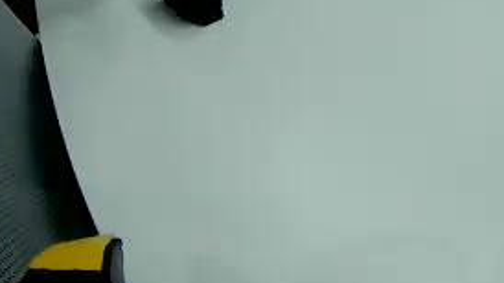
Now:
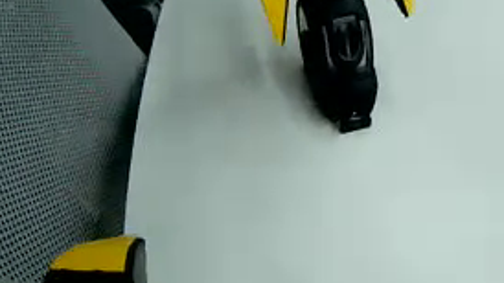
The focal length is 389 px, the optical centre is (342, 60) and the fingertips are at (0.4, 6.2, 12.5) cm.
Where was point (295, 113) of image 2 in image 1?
[162, 24]
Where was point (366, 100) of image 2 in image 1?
out of view
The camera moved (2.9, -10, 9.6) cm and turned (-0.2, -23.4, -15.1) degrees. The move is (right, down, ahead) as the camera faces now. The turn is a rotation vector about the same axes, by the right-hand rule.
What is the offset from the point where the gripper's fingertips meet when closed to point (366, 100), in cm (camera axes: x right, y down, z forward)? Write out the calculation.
Match in image 1: out of view, so can't triangulate
Depth ≈ 27.3 cm
Right of the camera = (x - centre x) · depth / focal length = (366 - 342) · 27.3 / 389 = 1.7 cm
Down from the camera = (y - centre y) · depth / focal length = (100 - 60) · 27.3 / 389 = 2.8 cm
From the fingertips = (right, down, depth) - fingertips = (1.7, 2.8, 27.3) - (0.4, 6.2, 12.5) = (1.3, -3.4, 14.8) cm
Between the fingers? no
